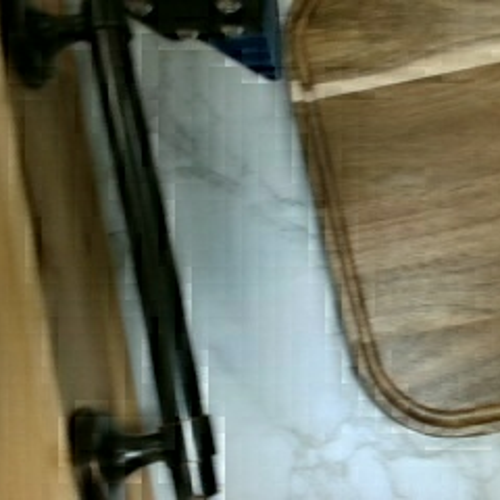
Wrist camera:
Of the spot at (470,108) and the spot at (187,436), the spot at (470,108) is lower.
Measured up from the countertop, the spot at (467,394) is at 1.5 cm.
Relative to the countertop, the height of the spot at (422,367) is 1.5 cm.
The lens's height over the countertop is 40.5 cm.
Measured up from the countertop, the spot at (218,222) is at 0.0 cm.
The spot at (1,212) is 13.1 cm above the countertop.
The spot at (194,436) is 9.1 cm above the countertop.
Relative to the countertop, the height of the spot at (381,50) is 1.5 cm.
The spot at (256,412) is 0.0 cm above the countertop.
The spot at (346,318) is 1.6 cm above the countertop.
